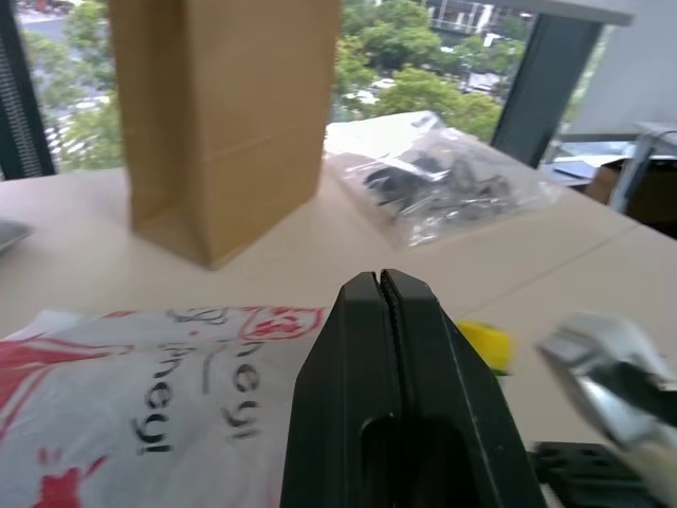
The camera is separated from the spot at column 435, row 188 by 19.3 inches.
From the lens, the spot at column 365, row 182 is about 20.0 inches away.
From the viewpoint of this photo, the spot at column 516, row 187 is 21.2 inches away.
In camera coordinates, the spot at column 199, row 223 has a depth of 13.7 inches.
The z-distance from the camera to the spot at column 44, row 225 is 14.6 inches.
Between the spot at column 202, row 231 and the spot at column 179, row 22, the more distant from the lens is the spot at column 202, row 231.
